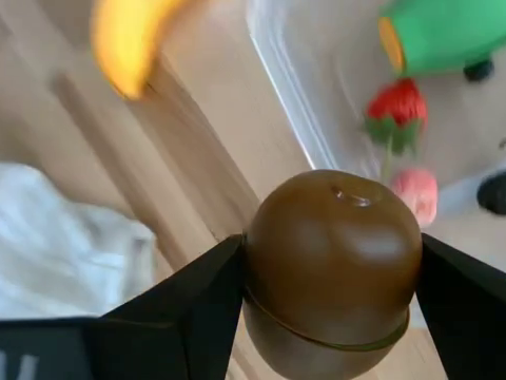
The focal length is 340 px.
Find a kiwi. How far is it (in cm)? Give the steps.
Location: (334, 268)
Opposite edges: (248, 274), (417, 274)
Size in the image = 417 - 248 = 169 px
Real size ≈ 4.4 cm
Depth = focal length × real size / size in the image = 340 × 4.4 / 169 = 8.9 cm
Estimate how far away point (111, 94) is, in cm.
23.1
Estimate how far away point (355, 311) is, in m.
0.082
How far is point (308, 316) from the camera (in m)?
0.084
